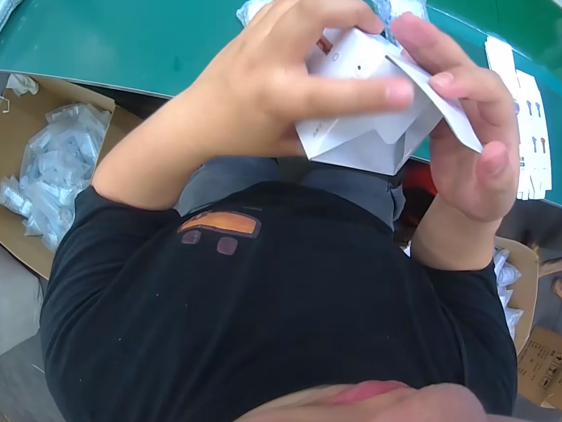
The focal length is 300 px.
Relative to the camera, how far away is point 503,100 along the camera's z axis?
0.119 m

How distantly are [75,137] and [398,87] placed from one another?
1155 mm

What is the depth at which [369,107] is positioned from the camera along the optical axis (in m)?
0.116

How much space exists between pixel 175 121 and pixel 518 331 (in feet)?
3.767

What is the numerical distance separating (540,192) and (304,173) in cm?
47.7

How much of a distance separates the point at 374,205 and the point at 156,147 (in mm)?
458

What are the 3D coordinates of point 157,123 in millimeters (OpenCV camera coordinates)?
(-99, -66, 218)

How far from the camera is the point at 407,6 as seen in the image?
1.116 ft

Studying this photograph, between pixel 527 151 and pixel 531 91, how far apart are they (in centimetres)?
13.1

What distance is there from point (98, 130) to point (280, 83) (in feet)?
3.550

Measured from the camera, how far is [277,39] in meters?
0.132

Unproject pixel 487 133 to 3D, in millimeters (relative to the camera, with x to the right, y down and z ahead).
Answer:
(117, -41, 139)

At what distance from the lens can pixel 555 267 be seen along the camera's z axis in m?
0.842

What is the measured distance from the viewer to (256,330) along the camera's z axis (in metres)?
0.193

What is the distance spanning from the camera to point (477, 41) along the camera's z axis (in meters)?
0.410

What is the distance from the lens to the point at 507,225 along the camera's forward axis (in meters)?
1.110

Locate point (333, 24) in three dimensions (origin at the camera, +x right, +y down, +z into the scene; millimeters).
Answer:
(25, -91, 126)

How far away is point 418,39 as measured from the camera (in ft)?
0.428
